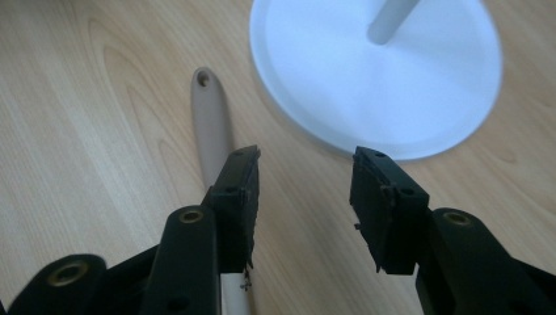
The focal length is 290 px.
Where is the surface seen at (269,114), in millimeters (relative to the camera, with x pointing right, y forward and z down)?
(-6, 216, -32)

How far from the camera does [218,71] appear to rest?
0.221 meters

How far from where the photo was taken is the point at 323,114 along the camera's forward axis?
20.9cm

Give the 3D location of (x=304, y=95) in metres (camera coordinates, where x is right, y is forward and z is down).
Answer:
(0.020, 0.212, -0.046)

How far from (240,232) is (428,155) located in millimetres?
178

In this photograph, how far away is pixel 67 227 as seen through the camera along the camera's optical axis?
0.183 meters

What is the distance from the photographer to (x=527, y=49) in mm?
253

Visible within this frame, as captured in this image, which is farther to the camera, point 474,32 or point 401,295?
point 474,32

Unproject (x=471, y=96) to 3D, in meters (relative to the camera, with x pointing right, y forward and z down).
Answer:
(0.153, 0.223, -0.048)

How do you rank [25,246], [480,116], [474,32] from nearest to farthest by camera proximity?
1. [25,246]
2. [480,116]
3. [474,32]

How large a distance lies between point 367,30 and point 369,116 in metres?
0.075

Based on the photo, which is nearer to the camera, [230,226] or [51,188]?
[230,226]

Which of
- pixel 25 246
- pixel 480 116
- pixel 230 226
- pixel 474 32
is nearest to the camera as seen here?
pixel 230 226

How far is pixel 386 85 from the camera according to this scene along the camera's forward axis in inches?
8.68

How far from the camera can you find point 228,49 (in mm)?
227

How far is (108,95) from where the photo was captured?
0.209 meters

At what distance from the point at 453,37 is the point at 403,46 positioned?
0.046 m

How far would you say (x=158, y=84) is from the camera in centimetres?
21.4

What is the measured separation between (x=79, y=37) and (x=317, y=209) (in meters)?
0.224

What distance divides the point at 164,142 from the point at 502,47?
0.978 feet

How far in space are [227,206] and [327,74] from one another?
171 mm

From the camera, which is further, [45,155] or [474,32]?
[474,32]

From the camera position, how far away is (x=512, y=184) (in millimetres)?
220
